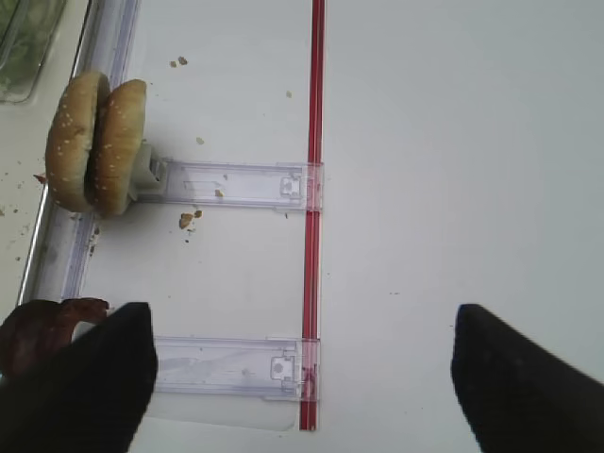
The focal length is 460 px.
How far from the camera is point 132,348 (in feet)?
0.35

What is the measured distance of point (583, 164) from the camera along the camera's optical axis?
36.9cm

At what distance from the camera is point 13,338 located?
0.25m

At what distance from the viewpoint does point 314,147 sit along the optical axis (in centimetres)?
36.5

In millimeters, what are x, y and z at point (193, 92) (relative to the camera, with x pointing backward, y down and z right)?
(-379, -98, -91)

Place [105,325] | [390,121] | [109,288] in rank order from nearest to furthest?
[105,325]
[109,288]
[390,121]

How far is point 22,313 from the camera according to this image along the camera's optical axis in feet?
0.85

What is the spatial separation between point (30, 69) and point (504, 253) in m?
0.39

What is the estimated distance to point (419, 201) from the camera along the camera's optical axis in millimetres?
352

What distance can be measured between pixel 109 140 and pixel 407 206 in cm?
21.2

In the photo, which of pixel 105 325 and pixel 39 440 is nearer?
pixel 39 440

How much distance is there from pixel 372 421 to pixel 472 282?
11.9cm

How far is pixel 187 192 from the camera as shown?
13.69 inches

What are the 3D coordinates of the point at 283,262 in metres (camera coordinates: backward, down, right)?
(-0.332, 0.037, -0.015)

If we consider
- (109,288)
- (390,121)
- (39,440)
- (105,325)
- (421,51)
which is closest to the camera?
(39,440)

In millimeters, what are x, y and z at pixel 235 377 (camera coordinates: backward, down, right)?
(-303, 108, -45)

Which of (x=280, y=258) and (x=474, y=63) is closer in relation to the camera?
(x=280, y=258)

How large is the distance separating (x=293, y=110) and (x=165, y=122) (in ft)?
0.34

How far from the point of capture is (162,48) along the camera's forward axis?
39.3 centimetres

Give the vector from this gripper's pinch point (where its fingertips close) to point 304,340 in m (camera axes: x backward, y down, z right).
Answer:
(-0.193, 0.054, 0.000)

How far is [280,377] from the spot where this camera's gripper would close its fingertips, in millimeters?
200

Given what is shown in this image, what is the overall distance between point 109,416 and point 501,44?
1.384 ft

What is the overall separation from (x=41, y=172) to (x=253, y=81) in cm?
17.7

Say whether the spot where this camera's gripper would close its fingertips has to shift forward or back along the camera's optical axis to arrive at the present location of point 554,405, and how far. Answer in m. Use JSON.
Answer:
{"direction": "back", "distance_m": 0.043}

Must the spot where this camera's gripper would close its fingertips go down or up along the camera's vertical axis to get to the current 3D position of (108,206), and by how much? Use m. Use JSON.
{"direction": "up", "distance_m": 0.037}

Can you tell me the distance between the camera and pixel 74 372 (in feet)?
0.28

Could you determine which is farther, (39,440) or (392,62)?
(392,62)
